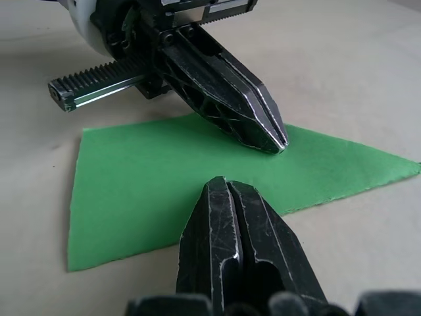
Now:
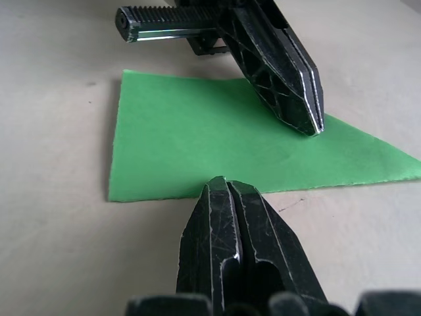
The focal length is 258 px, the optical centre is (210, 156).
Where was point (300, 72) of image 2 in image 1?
[244, 93]
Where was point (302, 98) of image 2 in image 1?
[254, 119]
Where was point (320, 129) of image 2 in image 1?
[284, 144]
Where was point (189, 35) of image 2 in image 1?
[135, 83]
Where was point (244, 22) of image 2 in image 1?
[178, 60]
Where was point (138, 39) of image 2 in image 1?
[77, 105]
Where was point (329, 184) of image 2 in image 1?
[304, 206]
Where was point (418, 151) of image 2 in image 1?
[402, 144]
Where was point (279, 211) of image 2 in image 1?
hidden
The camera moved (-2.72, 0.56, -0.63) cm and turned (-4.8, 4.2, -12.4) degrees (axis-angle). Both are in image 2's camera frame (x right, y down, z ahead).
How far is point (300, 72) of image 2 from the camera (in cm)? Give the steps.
Same point in image 1: (244, 93)
Lens distortion: small
Corrected for the turn = (244, 93) rotated by (4.8, -4.2, 12.4) degrees = (241, 77)
Disparity in x = 241 - 300 = -59 px
Pixels from centre = 241 - 210 = 31 px
Depth = (focal length × move right - pixels from centre × move ahead) / disparity = (258 × (-2.72) - 31 × (-0.63)) / (-59) = (-701.76 - (-19.53)) / (-59) = -682.23 / (-59) = 11.6 cm
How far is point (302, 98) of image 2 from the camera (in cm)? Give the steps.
Same point in image 1: (254, 119)
Lens distortion: small
Corrected for the turn = (254, 119) rotated by (4.8, -4.2, 12.4) degrees = (245, 106)
Disparity in x = 245 - 302 = -57 px
Pixels from centre = 245 - 210 = 35 px
Depth = (focal length × move right - pixels from centre × move ahead) / disparity = (258 × (-2.72) - 35 × (-0.63)) / (-57) = (-701.76 - (-22.05)) / (-57) = -679.71 / (-57) = 11.9 cm
